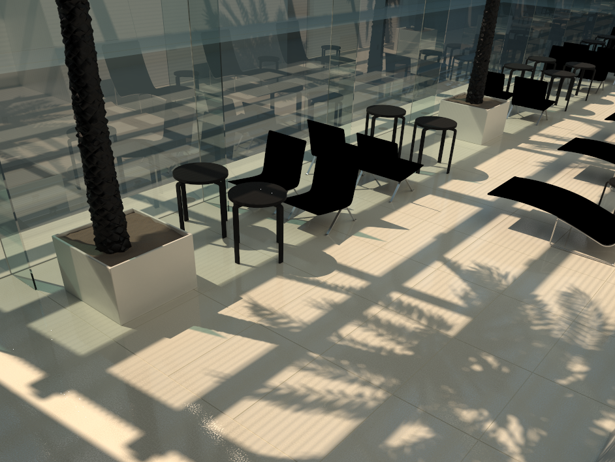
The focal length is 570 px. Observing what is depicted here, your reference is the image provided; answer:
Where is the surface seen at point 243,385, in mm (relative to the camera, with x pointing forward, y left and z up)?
(4845, 560, -1344)

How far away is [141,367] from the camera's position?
5028mm

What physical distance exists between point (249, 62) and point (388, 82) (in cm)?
378

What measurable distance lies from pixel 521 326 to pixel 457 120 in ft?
21.2

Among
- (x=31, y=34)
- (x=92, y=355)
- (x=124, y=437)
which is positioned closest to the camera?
(x=124, y=437)

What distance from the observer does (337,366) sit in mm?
5122

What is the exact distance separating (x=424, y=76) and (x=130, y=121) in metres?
6.72

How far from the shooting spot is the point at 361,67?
413 inches

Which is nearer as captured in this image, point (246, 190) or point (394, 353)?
point (394, 353)

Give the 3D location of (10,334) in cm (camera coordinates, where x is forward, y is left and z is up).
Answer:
(542, 285, -99)

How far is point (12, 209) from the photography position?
5779 millimetres

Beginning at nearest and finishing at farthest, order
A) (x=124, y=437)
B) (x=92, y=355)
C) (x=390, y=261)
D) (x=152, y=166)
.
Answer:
(x=124, y=437)
(x=92, y=355)
(x=390, y=261)
(x=152, y=166)

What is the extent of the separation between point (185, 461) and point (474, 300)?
144 inches

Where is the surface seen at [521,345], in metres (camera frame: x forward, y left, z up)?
(5.51, -2.13, -1.12)

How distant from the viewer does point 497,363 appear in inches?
206

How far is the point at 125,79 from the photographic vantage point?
6.95 metres

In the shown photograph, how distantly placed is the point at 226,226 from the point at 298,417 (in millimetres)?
3713

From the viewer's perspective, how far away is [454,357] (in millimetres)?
5309

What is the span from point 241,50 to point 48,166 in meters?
3.11

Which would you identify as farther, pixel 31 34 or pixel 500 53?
pixel 500 53

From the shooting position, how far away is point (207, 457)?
4.09 m

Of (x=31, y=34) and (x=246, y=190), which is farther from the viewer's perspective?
(x=246, y=190)

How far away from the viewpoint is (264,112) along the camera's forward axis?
892 centimetres
